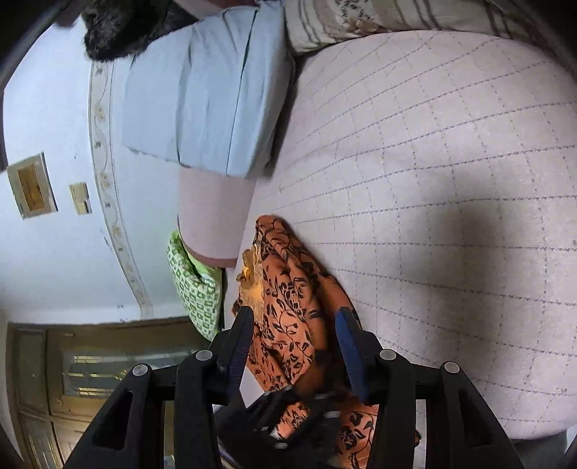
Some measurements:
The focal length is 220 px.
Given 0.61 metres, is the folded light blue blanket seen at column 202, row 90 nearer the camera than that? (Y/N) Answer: Y
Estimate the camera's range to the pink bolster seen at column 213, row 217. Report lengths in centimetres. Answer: The camera is 69.0 centimetres from the pink bolster seen at column 213, row 217.
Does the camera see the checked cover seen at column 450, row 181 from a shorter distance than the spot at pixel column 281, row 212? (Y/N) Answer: Y
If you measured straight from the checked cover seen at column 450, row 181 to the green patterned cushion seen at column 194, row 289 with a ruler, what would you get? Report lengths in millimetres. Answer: Somewhere around 933 millimetres.
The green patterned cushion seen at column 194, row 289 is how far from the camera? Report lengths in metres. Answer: I'd estimate 0.876 metres.
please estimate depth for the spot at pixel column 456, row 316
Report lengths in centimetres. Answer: 13.0 centimetres, roughly.
